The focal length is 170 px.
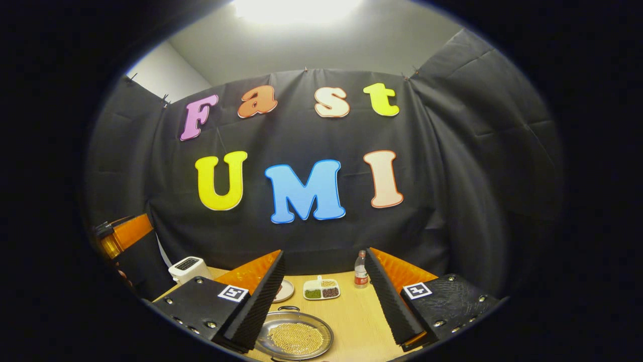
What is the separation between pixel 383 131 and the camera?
772mm

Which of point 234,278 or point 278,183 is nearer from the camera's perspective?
point 234,278

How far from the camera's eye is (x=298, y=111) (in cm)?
75.1

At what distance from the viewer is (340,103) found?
2.544 feet

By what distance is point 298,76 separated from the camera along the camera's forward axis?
0.763 metres

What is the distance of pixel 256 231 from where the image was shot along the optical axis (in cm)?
71.1

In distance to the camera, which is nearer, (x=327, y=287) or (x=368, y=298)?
(x=368, y=298)

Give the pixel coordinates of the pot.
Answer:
(294, 339)

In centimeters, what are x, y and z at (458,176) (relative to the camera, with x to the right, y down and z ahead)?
(67.2, -4.6, 58.3)

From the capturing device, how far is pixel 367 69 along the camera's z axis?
0.863 m

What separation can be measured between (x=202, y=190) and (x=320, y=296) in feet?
2.631

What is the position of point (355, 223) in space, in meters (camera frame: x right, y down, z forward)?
(0.161, 0.211, 0.740)

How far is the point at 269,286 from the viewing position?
85mm

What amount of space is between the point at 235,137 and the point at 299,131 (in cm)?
33.7

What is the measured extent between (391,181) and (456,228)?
45.5 centimetres

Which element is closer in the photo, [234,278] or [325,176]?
[234,278]

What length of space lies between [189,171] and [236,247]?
0.537 metres

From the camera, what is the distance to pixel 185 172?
2.164 feet
